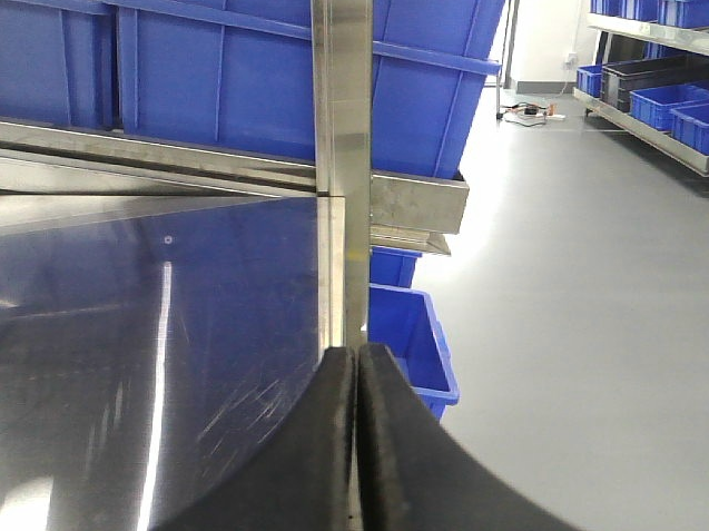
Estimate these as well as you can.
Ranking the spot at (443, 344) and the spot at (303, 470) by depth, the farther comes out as the spot at (443, 344).
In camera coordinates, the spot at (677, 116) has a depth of 2.98 m.
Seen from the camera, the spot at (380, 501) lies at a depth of 0.08 m.
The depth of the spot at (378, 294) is 1.33 m.
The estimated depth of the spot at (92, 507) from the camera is 0.27 m.
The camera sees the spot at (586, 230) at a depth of 2.43 m.
